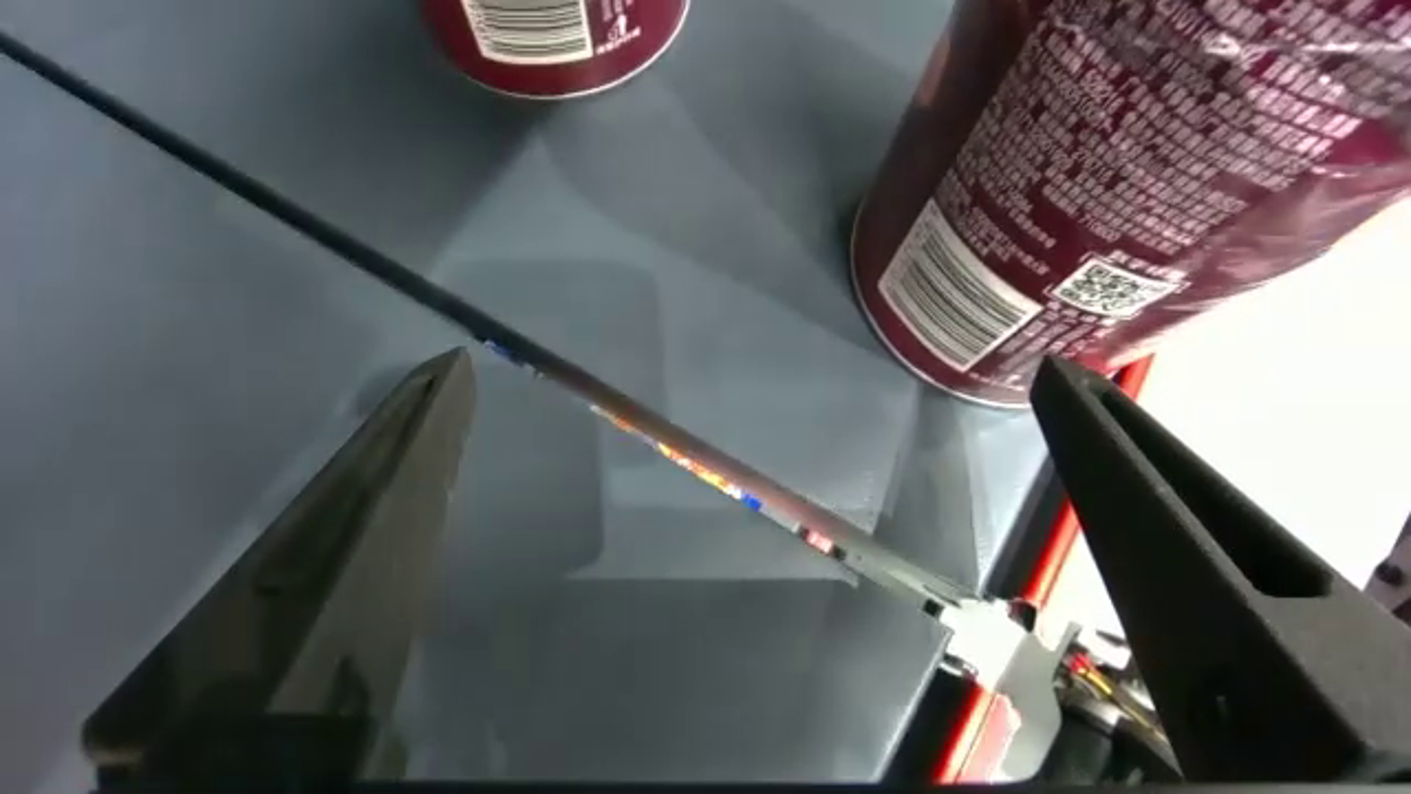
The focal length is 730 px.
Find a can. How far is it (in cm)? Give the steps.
Location: (536, 47)
Opposite edges: (444, 49), (664, 49)
Apparent size = 664 - 444 = 220 px
Real size ~ 5.1 cm
Distance = focal length * real size / apparent size = 730 * 5.1 / 220 = 16.9 cm
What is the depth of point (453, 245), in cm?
16.7
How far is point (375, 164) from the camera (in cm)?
17.3
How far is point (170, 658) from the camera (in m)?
0.07
